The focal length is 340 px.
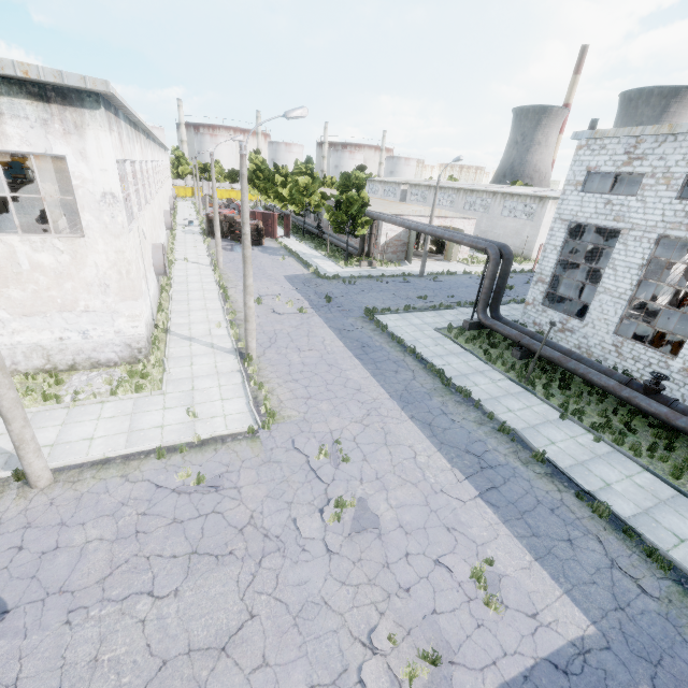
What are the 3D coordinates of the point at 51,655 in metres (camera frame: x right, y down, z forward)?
(-5.27, 5.60, 6.19)

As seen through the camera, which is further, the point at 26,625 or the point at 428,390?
the point at 428,390

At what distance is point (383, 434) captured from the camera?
12273 mm

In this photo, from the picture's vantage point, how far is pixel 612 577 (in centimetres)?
830

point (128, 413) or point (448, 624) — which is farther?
point (128, 413)

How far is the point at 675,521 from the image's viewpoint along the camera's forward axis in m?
9.93

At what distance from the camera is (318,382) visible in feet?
49.3

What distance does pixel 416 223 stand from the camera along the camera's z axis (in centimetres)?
2742

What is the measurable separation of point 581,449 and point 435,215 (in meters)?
31.7

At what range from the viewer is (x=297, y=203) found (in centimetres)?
4447

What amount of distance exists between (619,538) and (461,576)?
15.9 feet

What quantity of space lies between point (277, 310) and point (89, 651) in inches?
696

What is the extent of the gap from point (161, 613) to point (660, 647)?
10.2m

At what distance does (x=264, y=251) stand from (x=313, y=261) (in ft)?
21.3

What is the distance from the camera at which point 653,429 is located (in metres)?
13.9

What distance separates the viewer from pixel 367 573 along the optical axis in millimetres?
7922

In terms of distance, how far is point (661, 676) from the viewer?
21.8 ft

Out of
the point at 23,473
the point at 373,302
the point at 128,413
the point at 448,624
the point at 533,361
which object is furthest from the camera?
the point at 373,302

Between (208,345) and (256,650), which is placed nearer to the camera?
(256,650)

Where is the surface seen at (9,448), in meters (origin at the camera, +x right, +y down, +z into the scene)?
(-10.05, 3.14, 10.32)

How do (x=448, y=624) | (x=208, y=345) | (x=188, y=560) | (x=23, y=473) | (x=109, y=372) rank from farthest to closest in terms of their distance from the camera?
(x=208, y=345)
(x=109, y=372)
(x=23, y=473)
(x=188, y=560)
(x=448, y=624)

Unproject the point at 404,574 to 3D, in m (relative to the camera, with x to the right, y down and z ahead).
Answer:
(1.41, 5.34, 7.97)

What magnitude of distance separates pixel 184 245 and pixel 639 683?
1650 inches
